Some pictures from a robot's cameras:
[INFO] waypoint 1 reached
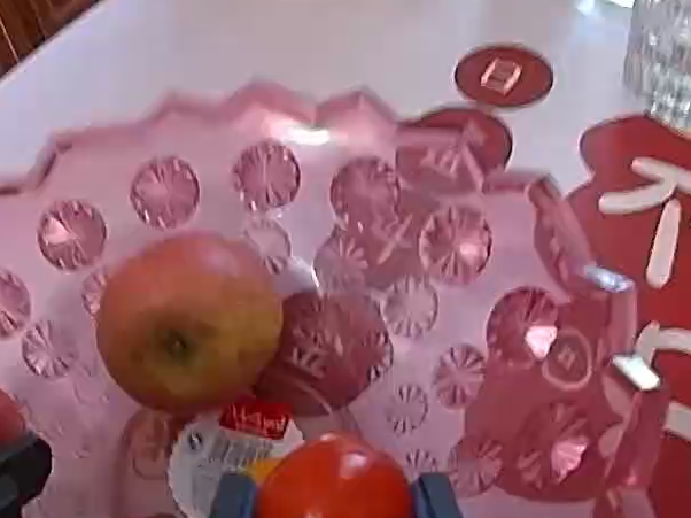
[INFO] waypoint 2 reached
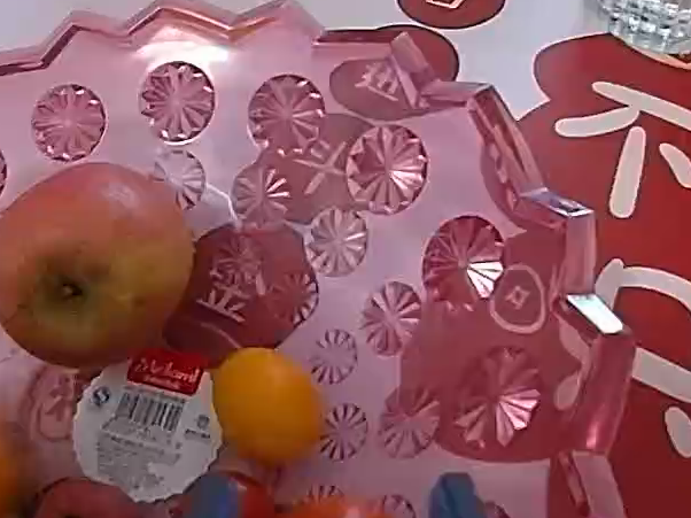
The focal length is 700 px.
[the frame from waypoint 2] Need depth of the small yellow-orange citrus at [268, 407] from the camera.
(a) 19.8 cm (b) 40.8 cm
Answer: a
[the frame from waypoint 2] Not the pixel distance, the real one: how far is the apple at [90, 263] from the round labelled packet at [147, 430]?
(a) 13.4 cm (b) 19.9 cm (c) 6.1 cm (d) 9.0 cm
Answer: c
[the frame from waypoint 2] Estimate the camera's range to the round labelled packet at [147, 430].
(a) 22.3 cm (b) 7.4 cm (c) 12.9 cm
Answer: a
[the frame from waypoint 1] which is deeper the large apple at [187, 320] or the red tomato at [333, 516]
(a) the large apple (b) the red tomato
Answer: a
